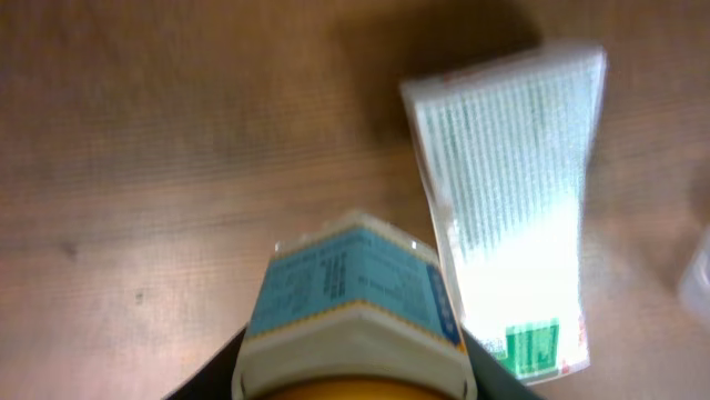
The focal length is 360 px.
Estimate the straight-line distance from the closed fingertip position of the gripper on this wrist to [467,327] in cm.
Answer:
5.2

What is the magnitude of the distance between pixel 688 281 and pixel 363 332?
0.187m

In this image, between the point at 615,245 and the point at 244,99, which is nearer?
the point at 244,99

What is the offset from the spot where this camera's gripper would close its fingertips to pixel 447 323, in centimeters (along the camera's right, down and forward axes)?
(1.9, -0.9, -2.3)

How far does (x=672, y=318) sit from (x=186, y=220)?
0.231 meters

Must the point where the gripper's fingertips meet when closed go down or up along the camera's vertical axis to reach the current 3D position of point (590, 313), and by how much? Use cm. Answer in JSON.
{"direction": "down", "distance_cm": 2.1}

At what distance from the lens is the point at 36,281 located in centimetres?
14.4

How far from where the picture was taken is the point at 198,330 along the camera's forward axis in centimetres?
16.0

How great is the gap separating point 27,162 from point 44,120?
18 millimetres

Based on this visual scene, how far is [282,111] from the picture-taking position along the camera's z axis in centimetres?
12.0

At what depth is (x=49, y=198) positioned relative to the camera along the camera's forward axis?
0.128m

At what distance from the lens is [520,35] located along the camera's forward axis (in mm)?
114

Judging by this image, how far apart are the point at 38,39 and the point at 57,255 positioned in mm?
79

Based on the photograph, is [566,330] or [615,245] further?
[615,245]

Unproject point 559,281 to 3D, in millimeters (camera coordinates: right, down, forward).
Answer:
(67, 27, 118)

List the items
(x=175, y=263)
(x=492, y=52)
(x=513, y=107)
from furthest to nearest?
(x=175, y=263) > (x=492, y=52) > (x=513, y=107)

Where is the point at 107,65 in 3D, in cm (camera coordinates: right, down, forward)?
(-7.7, -4.2, 11.0)

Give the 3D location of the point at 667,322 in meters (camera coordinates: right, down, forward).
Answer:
(0.155, 0.061, 0.178)

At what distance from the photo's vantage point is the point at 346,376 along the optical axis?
2.40 inches

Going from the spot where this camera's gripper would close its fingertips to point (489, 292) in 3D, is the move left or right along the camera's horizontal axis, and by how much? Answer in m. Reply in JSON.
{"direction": "right", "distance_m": 0.045}

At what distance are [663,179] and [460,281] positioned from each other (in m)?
0.097

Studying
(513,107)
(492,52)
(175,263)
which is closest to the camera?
(513,107)

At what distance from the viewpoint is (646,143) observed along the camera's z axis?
13.3 cm

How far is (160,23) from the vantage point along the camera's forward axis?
10.6cm

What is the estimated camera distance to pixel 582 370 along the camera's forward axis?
0.191 metres

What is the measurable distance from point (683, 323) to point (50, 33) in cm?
28.7
